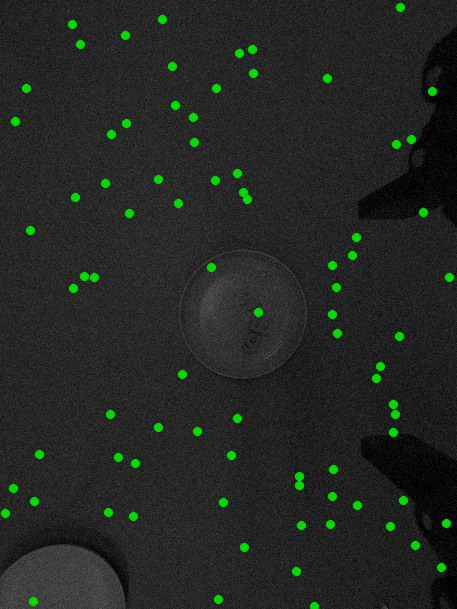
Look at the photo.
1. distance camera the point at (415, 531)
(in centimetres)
61.7 cm
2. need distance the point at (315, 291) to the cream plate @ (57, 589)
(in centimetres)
61.2 cm
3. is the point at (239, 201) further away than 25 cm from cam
yes
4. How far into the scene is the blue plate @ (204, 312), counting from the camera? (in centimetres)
57.2 cm
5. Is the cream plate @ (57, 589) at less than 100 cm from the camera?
yes
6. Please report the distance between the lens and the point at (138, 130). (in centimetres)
57.0 cm
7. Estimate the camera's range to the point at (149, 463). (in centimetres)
57.6 cm
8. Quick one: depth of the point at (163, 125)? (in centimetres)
57.3 cm
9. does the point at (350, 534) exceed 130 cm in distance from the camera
no
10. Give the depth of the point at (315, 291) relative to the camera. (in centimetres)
59.7 cm
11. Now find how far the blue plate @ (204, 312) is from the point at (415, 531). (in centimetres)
51.5 cm
